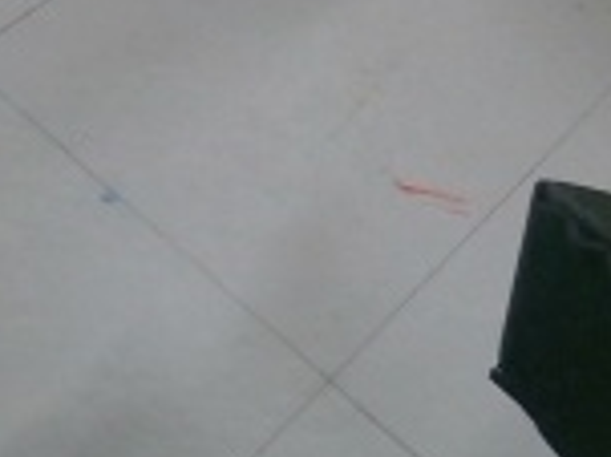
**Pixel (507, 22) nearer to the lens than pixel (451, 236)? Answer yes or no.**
no

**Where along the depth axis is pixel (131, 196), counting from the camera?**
approximately 15.5 centimeters

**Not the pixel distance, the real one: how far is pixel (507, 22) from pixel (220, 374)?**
approximately 9.8 centimeters

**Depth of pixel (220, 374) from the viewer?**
approximately 14.1 centimeters

